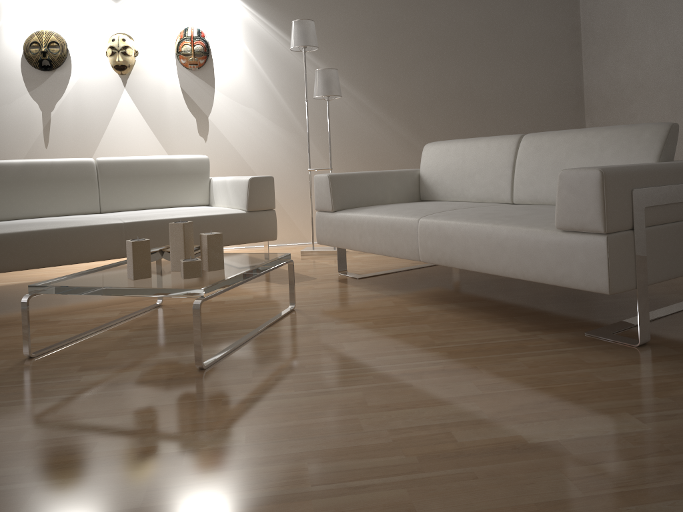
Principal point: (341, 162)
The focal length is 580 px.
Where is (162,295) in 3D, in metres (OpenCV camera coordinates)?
(-0.58, 0.43, 1.89)

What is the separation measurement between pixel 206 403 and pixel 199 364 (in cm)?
27

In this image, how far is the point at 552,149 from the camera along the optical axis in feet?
8.86

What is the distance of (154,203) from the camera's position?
12.2ft

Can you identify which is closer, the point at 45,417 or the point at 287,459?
the point at 287,459

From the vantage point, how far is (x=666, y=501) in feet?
3.39

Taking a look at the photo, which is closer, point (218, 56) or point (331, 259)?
point (331, 259)

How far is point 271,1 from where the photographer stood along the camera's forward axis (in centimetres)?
469

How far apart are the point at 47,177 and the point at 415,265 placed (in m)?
2.24

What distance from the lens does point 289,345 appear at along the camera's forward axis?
80.3 inches

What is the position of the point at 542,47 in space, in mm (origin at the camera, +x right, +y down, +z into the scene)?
(1721, -990, 4999)

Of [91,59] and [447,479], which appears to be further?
[91,59]

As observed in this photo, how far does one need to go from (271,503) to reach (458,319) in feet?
4.38

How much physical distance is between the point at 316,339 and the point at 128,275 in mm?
711

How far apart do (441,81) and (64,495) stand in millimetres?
4189

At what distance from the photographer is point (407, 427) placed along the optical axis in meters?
1.37

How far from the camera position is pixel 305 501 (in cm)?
109

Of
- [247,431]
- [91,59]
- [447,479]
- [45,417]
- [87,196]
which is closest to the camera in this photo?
[447,479]

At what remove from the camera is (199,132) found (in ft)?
15.1

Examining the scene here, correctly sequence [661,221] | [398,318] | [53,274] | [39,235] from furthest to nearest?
[53,274], [39,235], [398,318], [661,221]

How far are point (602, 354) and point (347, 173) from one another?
5.53 ft

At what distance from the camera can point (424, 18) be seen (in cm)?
486

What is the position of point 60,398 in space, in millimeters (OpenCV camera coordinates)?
(-793, 665, 1648)
